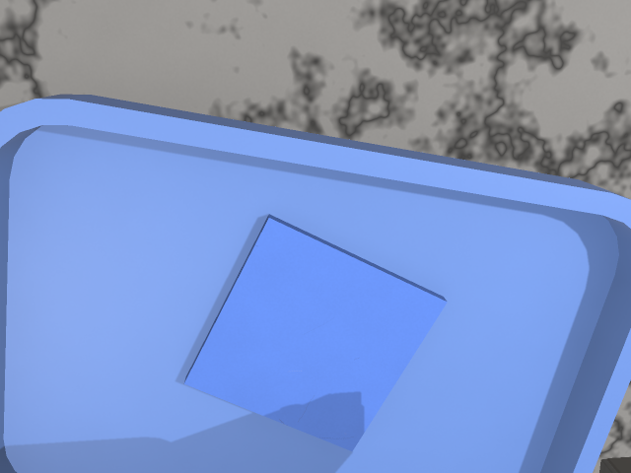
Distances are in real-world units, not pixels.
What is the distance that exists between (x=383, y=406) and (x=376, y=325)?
0.035 meters

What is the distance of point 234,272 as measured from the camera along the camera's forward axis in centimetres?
17.9

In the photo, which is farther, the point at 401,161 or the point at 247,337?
the point at 247,337

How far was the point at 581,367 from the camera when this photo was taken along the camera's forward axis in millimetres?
200

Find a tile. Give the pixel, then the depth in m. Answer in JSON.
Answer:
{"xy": [313, 335], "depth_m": 0.184}

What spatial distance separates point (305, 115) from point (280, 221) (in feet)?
0.109

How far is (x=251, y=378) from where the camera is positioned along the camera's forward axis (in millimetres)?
187

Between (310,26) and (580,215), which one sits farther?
(580,215)

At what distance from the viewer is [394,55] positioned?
16.5 centimetres

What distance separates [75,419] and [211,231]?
0.280ft

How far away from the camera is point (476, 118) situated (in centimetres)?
17.3

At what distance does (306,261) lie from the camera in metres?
0.175

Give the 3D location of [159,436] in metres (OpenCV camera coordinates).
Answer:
(-0.056, 0.071, 0.196)

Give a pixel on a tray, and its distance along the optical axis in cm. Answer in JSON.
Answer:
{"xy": [169, 239], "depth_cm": 17.4}

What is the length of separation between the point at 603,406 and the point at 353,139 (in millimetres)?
121

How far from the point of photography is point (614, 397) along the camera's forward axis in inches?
7.36

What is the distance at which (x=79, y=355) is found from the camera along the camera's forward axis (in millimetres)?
184

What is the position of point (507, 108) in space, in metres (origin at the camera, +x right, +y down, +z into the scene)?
(0.059, -0.039, 0.173)
